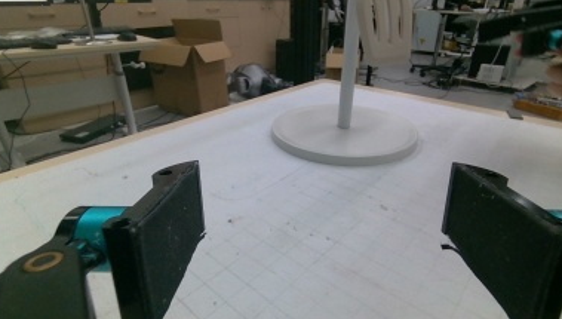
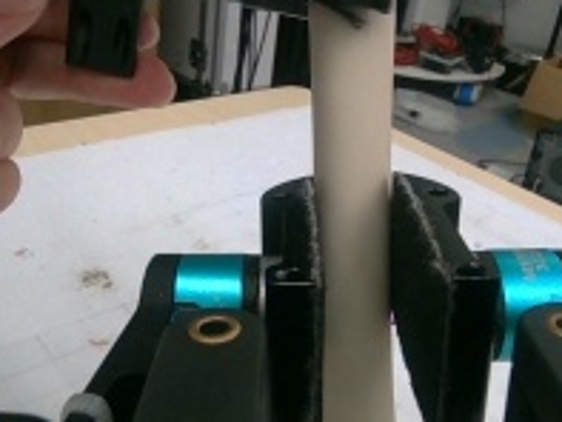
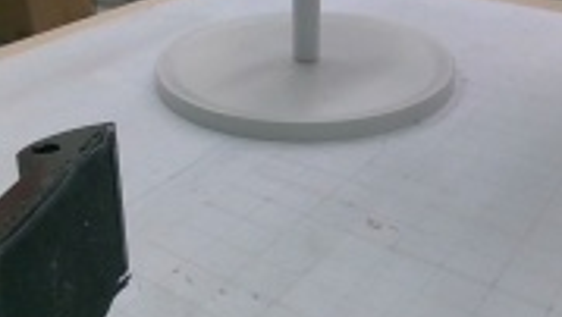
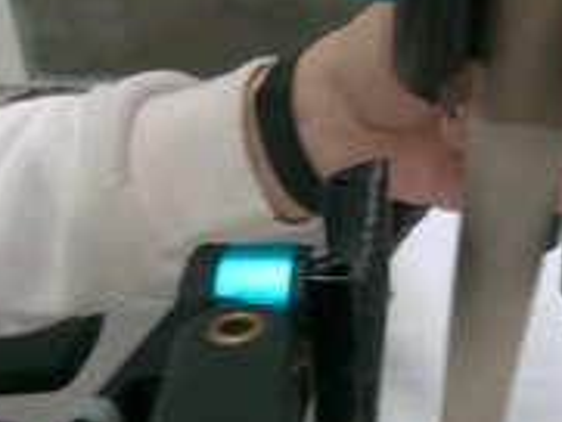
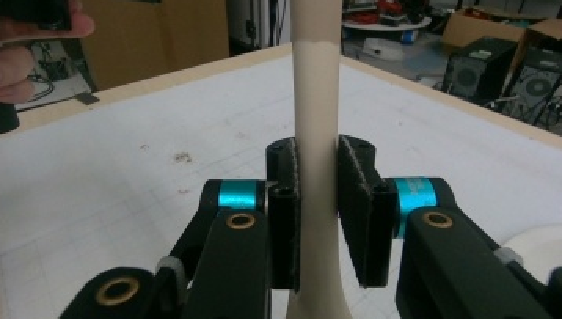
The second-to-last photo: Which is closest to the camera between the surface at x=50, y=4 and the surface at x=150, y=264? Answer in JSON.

{"estimate": "surface at x=150, y=264"}

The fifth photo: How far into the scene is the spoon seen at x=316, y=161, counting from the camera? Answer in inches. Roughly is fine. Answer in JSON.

{"estimate_in": 4}

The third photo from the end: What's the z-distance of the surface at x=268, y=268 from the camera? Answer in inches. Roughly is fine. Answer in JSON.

{"estimate_in": 12}

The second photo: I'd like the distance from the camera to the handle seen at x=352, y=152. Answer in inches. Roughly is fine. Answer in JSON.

{"estimate_in": 3}

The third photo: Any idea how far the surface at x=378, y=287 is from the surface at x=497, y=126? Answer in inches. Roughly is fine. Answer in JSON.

{"estimate_in": 7}

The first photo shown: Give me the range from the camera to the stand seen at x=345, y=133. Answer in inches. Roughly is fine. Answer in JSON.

{"estimate_in": 18}

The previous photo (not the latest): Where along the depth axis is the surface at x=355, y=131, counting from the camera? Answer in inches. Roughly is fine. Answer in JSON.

{"estimate_in": 9}

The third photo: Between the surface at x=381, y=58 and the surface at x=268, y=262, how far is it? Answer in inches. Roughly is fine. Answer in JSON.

{"estimate_in": 9}

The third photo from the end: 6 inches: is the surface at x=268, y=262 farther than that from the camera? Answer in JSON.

{"estimate": true}

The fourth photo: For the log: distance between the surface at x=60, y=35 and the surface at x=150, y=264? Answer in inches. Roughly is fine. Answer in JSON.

{"estimate_in": 108}

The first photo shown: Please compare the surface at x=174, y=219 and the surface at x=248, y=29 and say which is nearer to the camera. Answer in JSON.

{"estimate": "surface at x=174, y=219"}

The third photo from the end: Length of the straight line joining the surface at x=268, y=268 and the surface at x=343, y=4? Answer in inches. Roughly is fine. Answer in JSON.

{"estimate_in": 15}

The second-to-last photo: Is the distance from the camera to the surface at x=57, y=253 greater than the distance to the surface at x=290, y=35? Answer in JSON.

{"estimate": false}

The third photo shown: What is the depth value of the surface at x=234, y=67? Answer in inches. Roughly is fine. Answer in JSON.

{"estimate_in": 18}

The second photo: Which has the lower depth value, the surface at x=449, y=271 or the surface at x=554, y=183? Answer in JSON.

{"estimate": "surface at x=449, y=271"}

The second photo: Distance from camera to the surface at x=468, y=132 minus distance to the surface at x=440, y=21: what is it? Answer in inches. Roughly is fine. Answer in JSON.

{"estimate_in": -21}

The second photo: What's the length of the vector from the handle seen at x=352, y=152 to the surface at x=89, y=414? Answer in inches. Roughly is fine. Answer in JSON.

{"estimate_in": 2}

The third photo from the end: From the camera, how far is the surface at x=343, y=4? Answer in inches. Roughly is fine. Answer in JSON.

{"estimate_in": 25}

